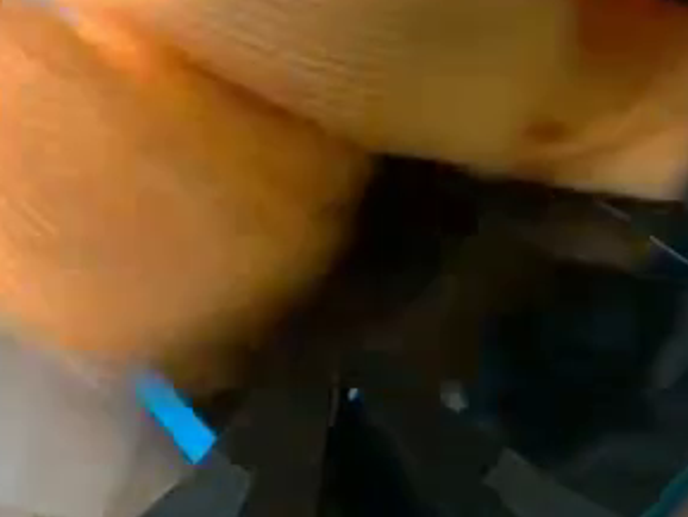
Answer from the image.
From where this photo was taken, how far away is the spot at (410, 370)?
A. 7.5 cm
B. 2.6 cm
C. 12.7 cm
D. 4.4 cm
C
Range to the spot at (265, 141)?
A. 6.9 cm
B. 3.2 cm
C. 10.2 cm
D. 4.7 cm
C
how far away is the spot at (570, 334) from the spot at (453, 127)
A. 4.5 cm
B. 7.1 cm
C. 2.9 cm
A
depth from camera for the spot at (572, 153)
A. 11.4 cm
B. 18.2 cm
A
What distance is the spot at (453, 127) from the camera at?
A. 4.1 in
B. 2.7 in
A
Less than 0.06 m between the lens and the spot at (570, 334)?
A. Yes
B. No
B
